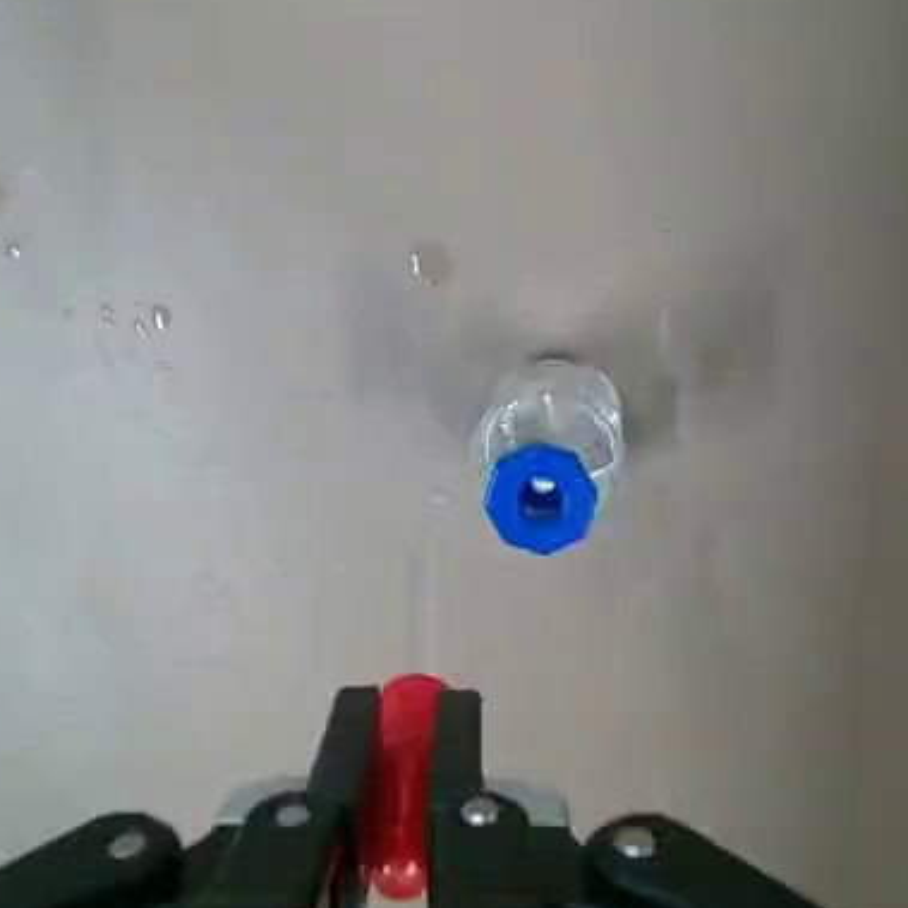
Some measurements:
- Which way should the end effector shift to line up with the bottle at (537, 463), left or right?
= right
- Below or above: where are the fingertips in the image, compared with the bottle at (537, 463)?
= below
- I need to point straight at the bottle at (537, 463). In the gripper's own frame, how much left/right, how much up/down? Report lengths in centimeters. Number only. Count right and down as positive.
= 3.2, -2.1
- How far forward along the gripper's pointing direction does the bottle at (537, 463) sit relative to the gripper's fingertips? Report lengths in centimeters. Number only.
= 14.2
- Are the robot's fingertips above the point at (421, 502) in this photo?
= no
